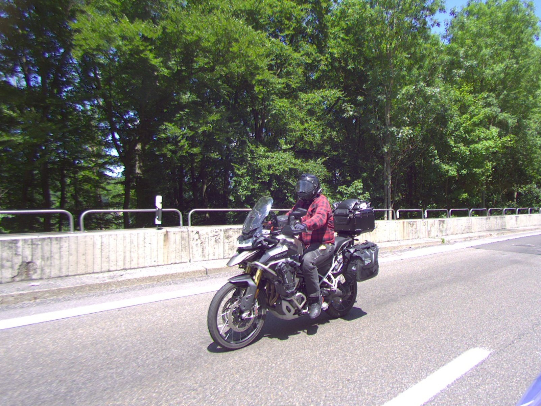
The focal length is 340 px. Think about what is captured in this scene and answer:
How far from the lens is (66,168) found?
19.4 m

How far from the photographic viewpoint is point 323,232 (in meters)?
4.08

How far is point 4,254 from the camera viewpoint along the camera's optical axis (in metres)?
5.47

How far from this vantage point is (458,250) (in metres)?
10.2

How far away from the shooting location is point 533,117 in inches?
994

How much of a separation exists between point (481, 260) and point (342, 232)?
6.49 metres

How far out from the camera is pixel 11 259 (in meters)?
5.52

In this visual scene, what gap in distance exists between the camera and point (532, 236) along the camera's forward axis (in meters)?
14.2

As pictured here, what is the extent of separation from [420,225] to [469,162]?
35.9 ft

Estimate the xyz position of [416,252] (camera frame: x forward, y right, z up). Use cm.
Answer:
(993, 442, -142)

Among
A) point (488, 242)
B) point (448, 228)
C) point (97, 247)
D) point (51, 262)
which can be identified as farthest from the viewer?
point (448, 228)

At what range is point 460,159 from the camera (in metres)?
21.4

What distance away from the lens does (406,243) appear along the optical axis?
35.6 feet

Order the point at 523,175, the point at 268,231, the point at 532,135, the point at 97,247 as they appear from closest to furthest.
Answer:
the point at 268,231
the point at 97,247
the point at 532,135
the point at 523,175

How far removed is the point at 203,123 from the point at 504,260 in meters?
10.0

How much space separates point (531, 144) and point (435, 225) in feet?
62.9

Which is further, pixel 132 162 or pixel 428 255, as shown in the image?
pixel 132 162

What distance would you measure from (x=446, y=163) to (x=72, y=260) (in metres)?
21.1

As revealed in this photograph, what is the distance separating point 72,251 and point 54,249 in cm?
26

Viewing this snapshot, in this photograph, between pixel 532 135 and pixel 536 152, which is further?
pixel 536 152

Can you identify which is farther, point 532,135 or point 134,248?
point 532,135

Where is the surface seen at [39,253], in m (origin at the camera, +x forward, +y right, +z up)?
(5.73, -3.80, -0.79)

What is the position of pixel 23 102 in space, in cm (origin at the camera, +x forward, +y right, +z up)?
(1197, -848, 333)
